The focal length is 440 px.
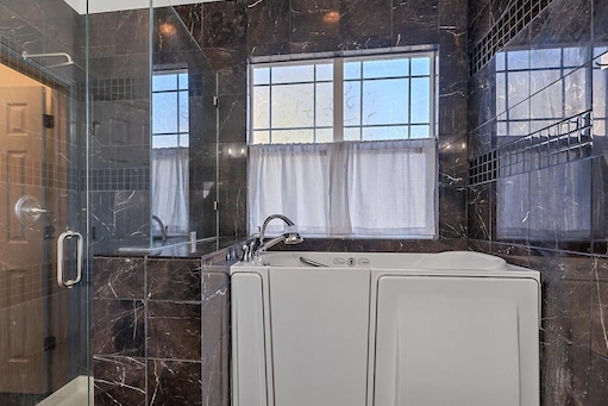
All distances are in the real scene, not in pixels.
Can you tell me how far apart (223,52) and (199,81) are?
1.64 ft

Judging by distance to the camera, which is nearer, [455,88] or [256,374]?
[256,374]

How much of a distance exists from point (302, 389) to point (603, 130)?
1.46m

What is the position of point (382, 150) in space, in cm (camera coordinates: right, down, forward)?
(51, -34, 292)

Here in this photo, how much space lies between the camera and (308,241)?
291cm

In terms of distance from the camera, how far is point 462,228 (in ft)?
9.27

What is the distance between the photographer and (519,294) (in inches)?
71.9

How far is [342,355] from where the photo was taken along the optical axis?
1.84 meters

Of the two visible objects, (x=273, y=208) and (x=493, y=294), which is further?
(x=273, y=208)

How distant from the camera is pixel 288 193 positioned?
298cm

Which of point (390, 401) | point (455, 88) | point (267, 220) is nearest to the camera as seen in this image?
point (390, 401)

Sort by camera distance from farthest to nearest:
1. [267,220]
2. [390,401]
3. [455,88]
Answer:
1. [455,88]
2. [267,220]
3. [390,401]

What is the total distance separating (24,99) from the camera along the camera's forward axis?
1.97m

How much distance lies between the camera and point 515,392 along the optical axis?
1.78 metres

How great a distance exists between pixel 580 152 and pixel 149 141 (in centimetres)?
172

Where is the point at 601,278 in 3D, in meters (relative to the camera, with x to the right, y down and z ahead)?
(0.96, 0.24, 1.46)

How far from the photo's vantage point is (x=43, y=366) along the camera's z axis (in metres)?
1.99

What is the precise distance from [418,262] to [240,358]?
4.37ft

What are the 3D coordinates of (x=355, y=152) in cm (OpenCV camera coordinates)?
(33, -33, 293)

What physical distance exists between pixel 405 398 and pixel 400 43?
2.13 meters

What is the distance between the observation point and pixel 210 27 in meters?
3.04

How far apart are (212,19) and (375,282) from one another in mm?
2206

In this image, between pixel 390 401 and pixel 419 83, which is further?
pixel 419 83
